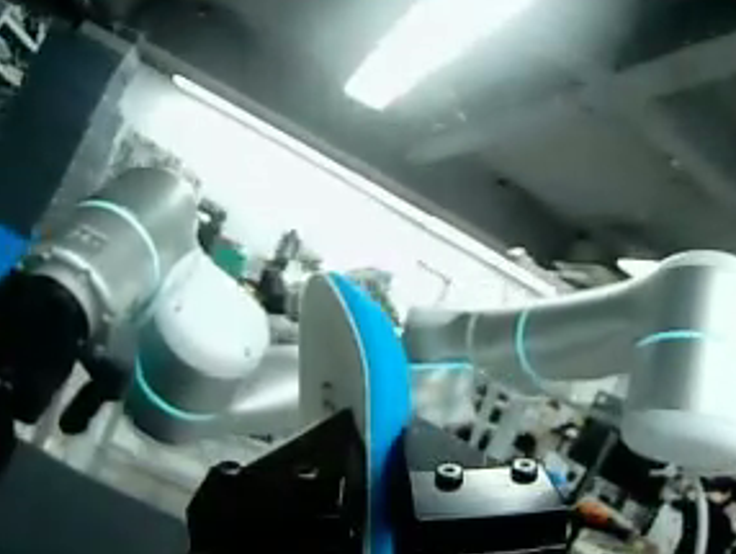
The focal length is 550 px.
Question: Which one is more in the foreground, the surface at 65,94 or the insole at 377,374?
A: the insole at 377,374
B: the surface at 65,94
Answer: A

Question: How far away from the viewer does the surface at 371,485 sit?
A: 0.1 ft
B: 0.3 ft
C: 0.2 ft
D: 0.5 ft
Answer: B

Question: between the surface at 696,179 and the surface at 667,199 which is further from camera
A: the surface at 667,199
B: the surface at 696,179
Answer: A

Question: Find the distance between the surface at 696,179 and the insole at 377,374.
A: 5.0 ft
B: 3.3 ft
C: 11.7 ft
D: 7.7 ft
Answer: C

Question: What's the distance from my viewpoint to the surface at 361,447?
A: 0.3 ft
B: 0.2 ft
C: 0.5 ft
D: 0.1 ft
Answer: A

Question: If I'm looking through this camera, how far away is the surface at 485,78?
A: 15.0 ft
B: 10.7 ft
Answer: B

Question: Find the depth of the surface at 266,101.
A: 14.2 ft
B: 3.7 ft
C: 7.2 ft
Answer: A

